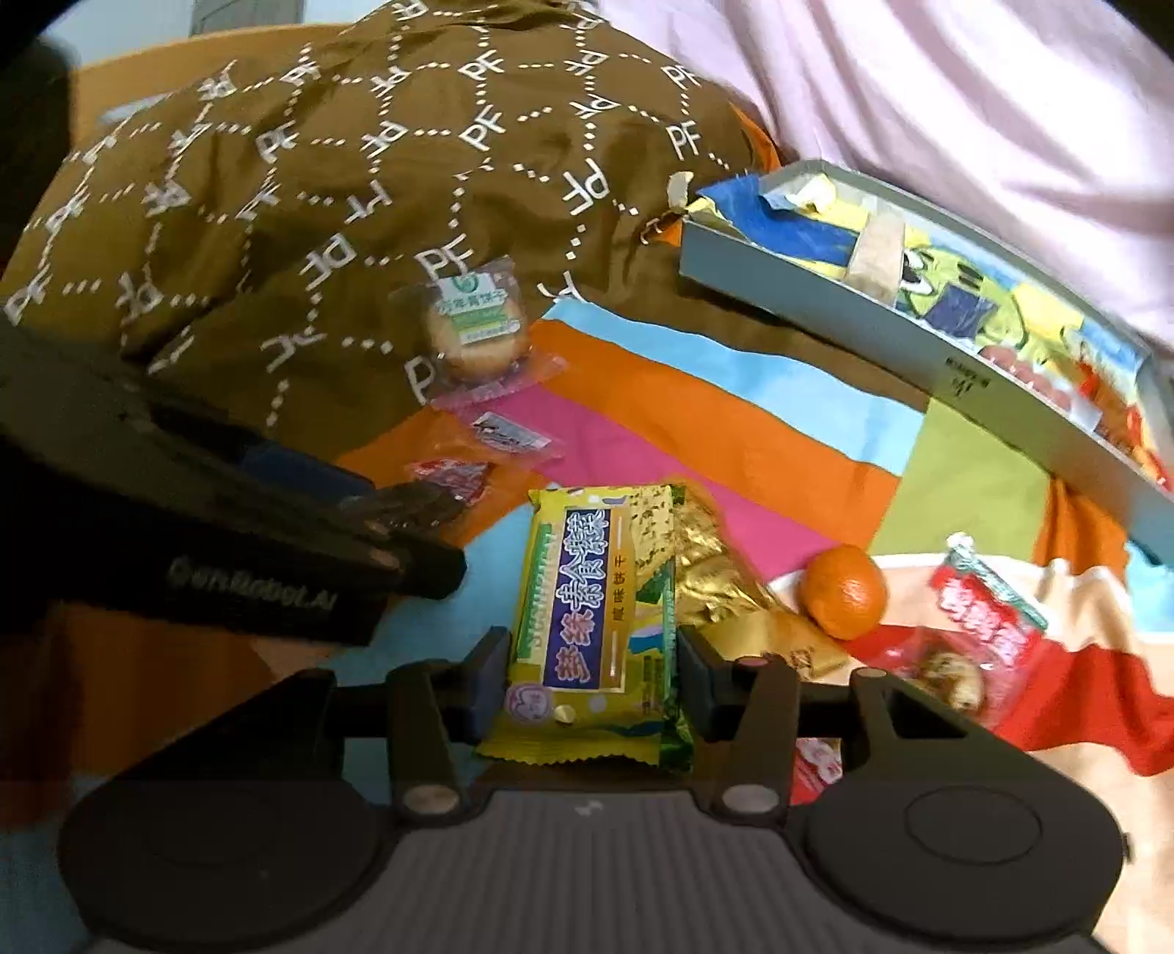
> The yellow cracker packet at (593, 660) — how wide is it in reality?
4.2 centimeters
> What's the camera's distance to the grey box?
25.1 centimeters
> closer one? the yellow cracker packet at (593, 660) / the snack packet at (475, 323)
the yellow cracker packet
